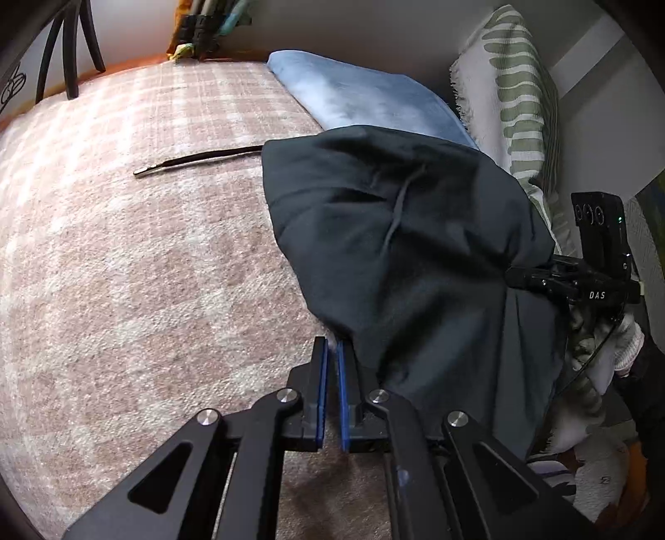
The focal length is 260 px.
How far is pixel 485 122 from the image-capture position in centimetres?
41.0

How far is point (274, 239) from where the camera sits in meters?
0.146

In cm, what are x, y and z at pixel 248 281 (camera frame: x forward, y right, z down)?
(12.9, -4.4, 0.1)

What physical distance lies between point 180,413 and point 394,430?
0.300 feet

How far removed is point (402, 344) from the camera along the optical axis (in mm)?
138

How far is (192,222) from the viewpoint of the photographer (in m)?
0.127

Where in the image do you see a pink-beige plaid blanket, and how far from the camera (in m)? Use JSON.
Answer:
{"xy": [125, 266], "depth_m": 0.101}

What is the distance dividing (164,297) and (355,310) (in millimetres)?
101

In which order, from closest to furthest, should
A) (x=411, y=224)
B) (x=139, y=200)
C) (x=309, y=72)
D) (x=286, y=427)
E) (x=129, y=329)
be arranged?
(x=286, y=427), (x=129, y=329), (x=139, y=200), (x=411, y=224), (x=309, y=72)

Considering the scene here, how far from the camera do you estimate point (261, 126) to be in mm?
184

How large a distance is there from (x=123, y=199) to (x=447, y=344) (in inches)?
9.03

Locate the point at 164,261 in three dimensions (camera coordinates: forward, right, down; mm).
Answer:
(113, -88, -9)

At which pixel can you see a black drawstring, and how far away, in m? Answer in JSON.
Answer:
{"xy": [198, 156], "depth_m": 0.147}

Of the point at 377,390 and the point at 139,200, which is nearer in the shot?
the point at 377,390

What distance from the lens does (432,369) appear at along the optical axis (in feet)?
0.464

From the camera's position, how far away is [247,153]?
16.5 centimetres

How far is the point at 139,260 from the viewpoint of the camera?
106 mm

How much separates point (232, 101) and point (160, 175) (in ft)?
0.389

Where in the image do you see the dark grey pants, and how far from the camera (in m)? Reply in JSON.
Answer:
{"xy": [407, 258], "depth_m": 0.159}

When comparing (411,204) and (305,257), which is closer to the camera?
(305,257)
